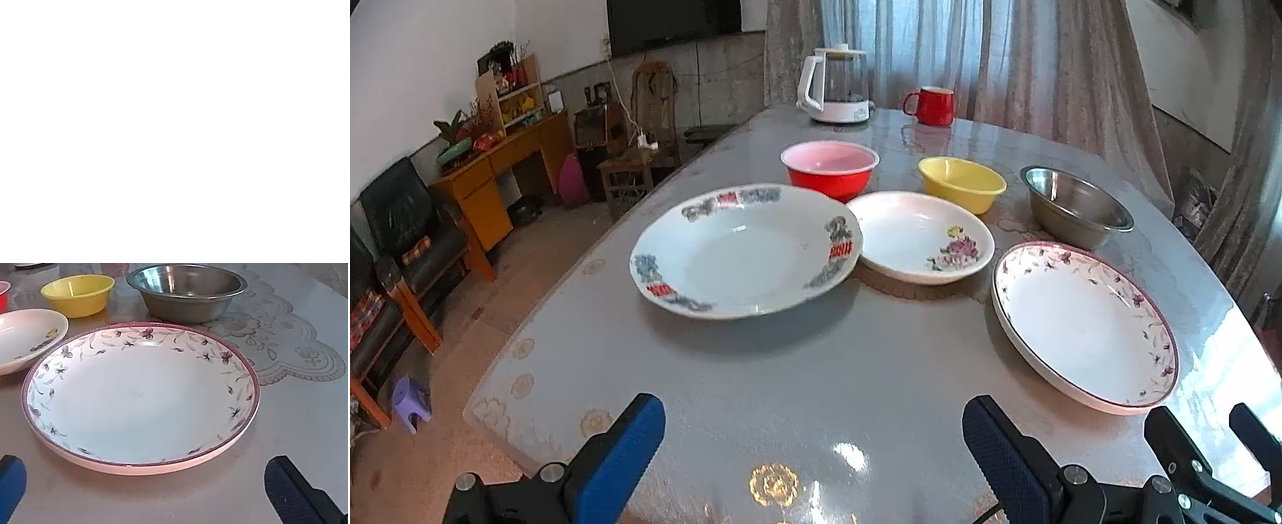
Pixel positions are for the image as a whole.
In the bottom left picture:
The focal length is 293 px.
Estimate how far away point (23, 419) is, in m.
0.252
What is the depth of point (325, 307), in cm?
47.0
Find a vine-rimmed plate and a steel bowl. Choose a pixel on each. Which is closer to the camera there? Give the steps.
Vine-rimmed plate: at (140, 391), depth ≈ 28.0 cm
Steel bowl: at (186, 298), depth ≈ 35.5 cm
Comparison: 28.0 < 35.5
Closer to the camera: vine-rimmed plate
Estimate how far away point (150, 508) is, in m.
0.180
